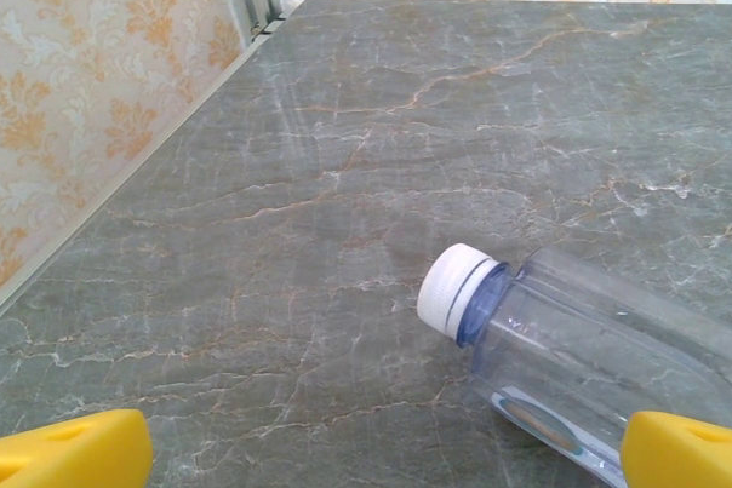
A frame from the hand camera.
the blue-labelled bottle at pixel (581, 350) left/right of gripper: right
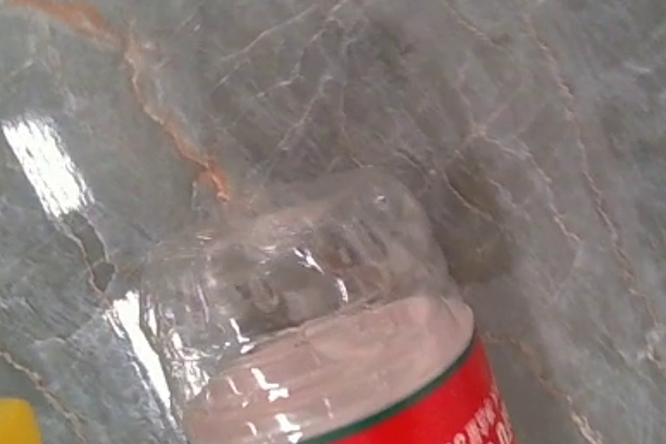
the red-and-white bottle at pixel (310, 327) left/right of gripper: left
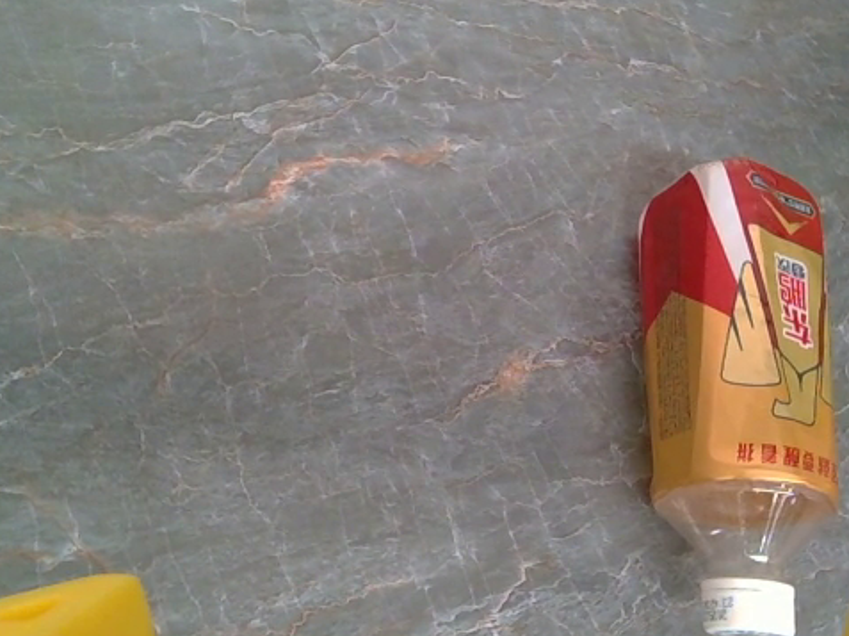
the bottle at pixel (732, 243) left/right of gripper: right
